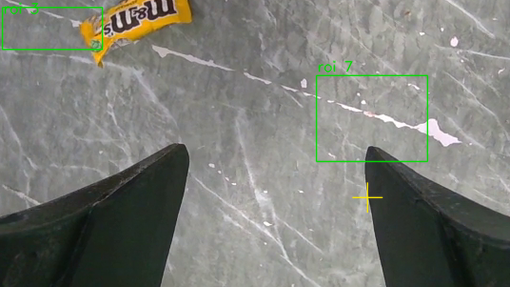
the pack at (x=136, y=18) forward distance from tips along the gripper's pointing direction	0.233m
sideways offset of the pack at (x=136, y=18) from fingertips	0.162m left
